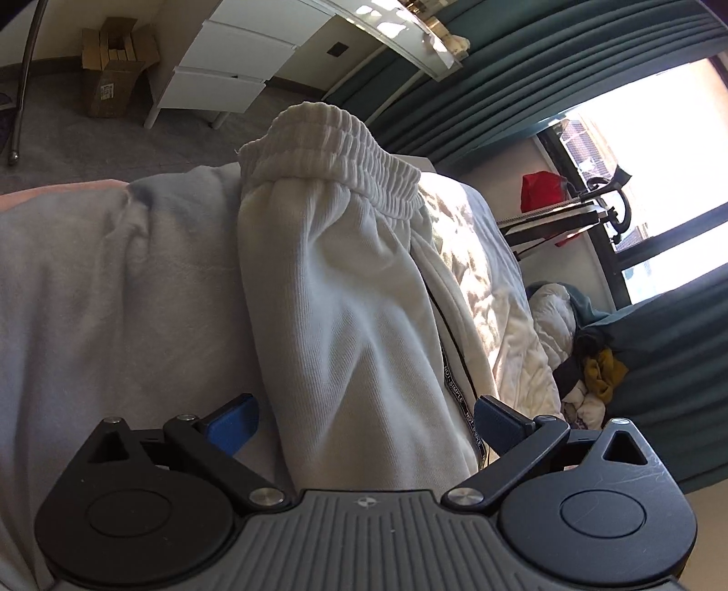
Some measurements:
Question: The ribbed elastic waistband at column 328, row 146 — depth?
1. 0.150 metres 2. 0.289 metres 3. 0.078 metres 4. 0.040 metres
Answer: 1.

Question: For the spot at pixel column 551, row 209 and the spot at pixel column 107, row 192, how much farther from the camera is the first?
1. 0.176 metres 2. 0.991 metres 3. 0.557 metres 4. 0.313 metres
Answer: 2.

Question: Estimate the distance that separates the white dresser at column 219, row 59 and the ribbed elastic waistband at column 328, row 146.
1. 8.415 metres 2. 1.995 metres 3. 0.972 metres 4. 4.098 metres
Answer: 3.

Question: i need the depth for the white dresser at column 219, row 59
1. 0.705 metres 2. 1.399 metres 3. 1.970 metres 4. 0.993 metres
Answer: 1.

